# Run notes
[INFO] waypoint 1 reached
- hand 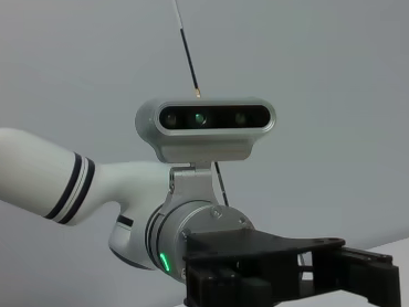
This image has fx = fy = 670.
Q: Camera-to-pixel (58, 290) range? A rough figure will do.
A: ~86 cm.
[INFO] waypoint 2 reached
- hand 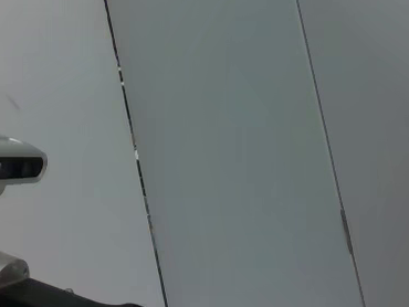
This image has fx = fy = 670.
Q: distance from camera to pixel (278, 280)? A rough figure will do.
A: ~79 cm.
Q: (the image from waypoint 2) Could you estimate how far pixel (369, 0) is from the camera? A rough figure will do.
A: ~61 cm.
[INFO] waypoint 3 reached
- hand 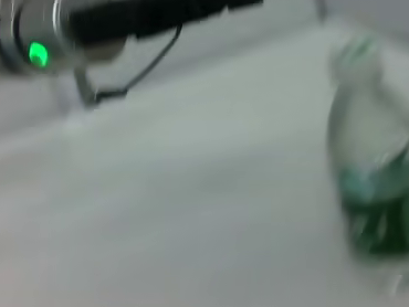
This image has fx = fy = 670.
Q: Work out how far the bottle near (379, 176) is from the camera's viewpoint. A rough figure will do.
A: ~42 cm.
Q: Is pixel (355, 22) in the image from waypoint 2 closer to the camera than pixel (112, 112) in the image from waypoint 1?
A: Yes.
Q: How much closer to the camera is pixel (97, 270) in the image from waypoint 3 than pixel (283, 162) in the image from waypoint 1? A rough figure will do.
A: 29 cm.
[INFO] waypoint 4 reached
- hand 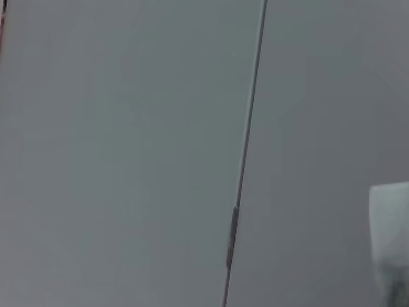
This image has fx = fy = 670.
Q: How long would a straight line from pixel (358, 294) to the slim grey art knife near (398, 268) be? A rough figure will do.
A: ~4 cm.
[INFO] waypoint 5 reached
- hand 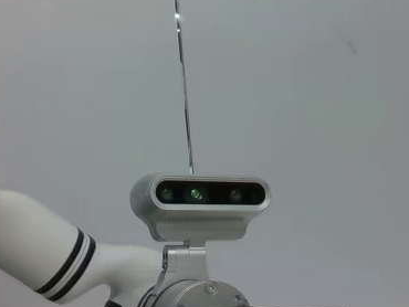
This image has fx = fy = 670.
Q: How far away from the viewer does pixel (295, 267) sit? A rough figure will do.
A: ~89 cm.
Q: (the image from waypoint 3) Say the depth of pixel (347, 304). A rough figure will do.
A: ~46 cm.
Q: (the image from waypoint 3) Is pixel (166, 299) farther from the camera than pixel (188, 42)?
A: No.
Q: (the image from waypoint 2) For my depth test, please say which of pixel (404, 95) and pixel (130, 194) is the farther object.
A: Pixel (130, 194).
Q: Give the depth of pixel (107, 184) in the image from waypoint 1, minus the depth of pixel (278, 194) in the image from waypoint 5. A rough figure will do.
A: -32 cm.
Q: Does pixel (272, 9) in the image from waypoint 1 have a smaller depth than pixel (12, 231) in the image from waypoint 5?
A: No.
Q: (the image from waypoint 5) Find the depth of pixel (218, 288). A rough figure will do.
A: ~46 cm.
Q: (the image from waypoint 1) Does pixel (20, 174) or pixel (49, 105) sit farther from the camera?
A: Pixel (49, 105).
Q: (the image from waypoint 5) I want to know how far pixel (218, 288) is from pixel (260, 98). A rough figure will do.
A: ~44 cm.
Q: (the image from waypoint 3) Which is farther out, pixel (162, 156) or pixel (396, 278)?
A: Pixel (162, 156).
